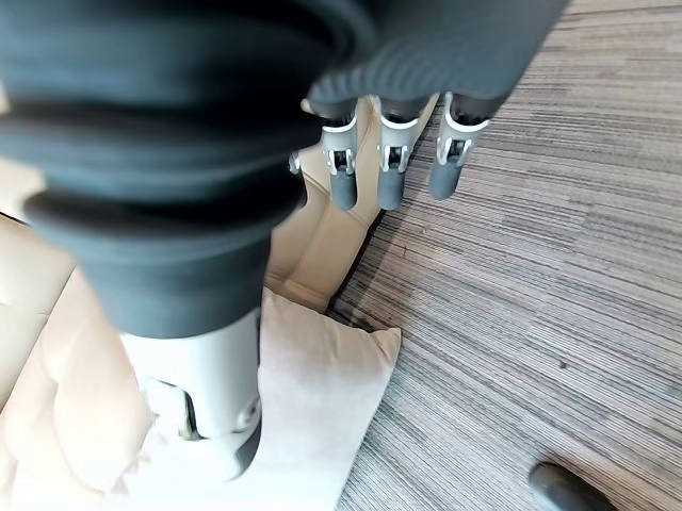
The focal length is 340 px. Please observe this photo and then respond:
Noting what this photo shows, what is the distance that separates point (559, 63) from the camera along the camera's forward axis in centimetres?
64.7

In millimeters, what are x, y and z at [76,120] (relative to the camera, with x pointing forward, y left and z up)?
(45, 33, 20)

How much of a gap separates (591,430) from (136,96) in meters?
0.649

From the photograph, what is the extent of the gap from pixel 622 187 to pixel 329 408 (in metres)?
0.600

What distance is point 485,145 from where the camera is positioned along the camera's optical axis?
693 millimetres

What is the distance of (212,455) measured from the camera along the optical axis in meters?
0.085

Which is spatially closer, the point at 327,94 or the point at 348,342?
the point at 327,94

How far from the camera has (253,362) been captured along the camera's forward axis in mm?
81

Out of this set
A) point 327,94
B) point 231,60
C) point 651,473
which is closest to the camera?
point 231,60

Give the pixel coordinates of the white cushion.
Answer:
[310,416]

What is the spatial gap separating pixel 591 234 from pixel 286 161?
0.653 metres

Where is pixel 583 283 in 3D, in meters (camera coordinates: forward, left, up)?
(0.534, -0.410, -0.019)

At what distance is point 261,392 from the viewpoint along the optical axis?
479 mm

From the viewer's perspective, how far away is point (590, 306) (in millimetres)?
522

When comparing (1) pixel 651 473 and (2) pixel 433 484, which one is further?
(2) pixel 433 484

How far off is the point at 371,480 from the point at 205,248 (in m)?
0.691

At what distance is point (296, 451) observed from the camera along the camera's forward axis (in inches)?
21.78

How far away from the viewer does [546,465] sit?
0.504 m
